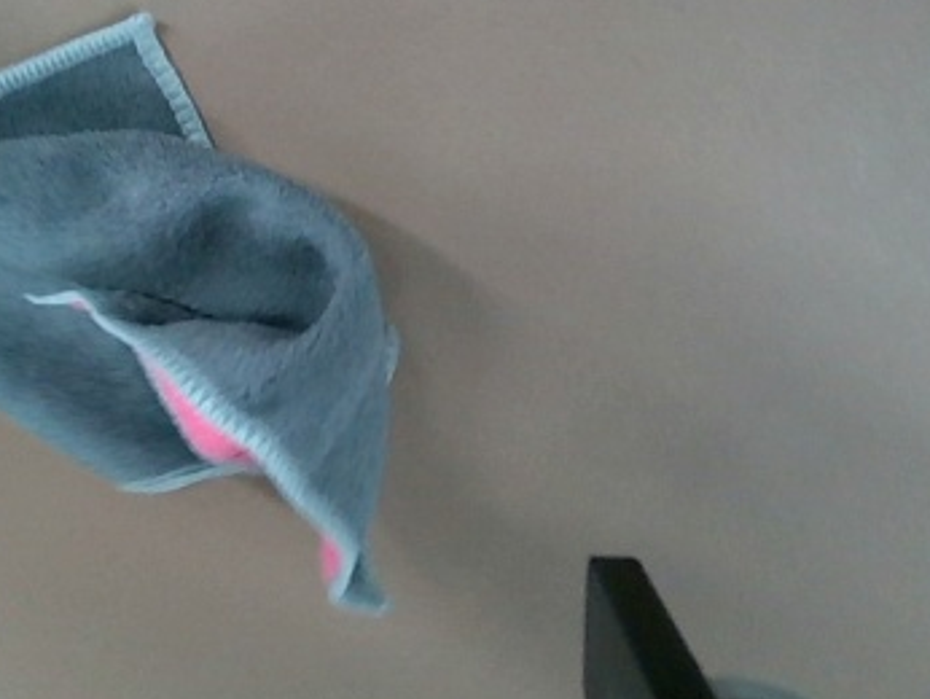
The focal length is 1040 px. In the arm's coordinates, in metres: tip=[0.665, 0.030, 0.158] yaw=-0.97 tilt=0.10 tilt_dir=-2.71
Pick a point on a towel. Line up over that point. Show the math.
Towel: pixel (151, 302)
Spot straight below the gripper: (310, 416)
Error right in the picture ≈ -0.044 m
Error up in the picture ≈ 0.008 m
Picture right, in the arm's axes = (cos(yaw), sin(yaw)) = (cos(-0.97), sin(-0.97)) = (0.565, -0.825)
Picture up, in the arm's axes = (-sin(yaw), cos(yaw)) = (0.825, 0.565)
Move = error right × picture right + error up × picture up = -0.044 × (0.565, -0.825) + 0.008 × (0.825, 0.565) = (-0.018, 0.041) m
Target = tip + move = (0.665, 0.030) + (-0.018, 0.041) = (0.647, 0.071) m
Distance to move = √((-0.018)² + 0.041²) = 0.045 m
Lined up to begin with (within 0.02 m)? 0.045 ≥ 0.02, so no
